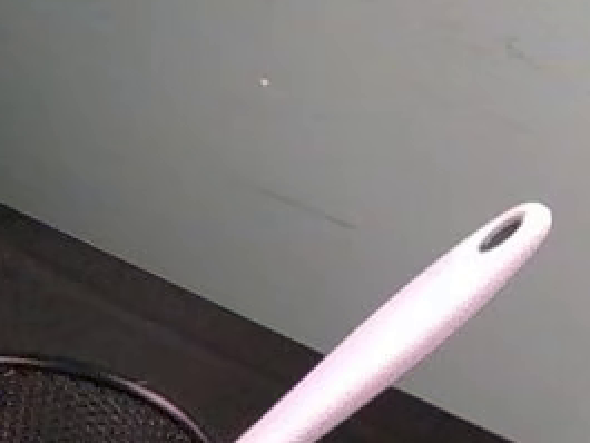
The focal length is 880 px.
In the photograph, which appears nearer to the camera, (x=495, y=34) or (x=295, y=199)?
(x=495, y=34)

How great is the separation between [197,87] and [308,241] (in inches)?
6.36

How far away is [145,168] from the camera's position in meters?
0.825

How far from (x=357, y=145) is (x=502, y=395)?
248 mm

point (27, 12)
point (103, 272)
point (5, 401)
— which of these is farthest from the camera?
point (27, 12)

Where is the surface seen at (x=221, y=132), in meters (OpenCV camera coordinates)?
(-0.062, -0.075, 0.785)

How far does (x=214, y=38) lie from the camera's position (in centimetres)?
76.3

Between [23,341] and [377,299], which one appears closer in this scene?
[23,341]

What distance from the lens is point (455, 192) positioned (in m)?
0.710

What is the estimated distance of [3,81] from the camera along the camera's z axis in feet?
2.833

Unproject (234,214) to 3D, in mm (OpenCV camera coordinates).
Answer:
(-52, -5, 801)

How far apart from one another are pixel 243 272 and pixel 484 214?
0.764 feet

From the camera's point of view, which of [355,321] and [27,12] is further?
[27,12]

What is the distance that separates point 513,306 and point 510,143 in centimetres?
13.6

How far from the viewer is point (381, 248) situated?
2.463 ft

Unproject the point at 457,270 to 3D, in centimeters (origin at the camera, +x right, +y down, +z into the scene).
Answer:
(3.2, 1.0, 16.9)

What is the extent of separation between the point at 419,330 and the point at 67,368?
0.097m

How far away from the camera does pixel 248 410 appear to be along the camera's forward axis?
0.390m

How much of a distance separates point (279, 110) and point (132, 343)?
1.234 feet

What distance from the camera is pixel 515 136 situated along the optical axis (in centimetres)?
67.8

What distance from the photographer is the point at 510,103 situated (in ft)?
2.212

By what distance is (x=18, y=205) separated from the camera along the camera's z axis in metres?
0.897

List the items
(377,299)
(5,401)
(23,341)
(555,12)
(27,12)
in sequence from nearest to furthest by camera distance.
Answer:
1. (5,401)
2. (23,341)
3. (555,12)
4. (377,299)
5. (27,12)
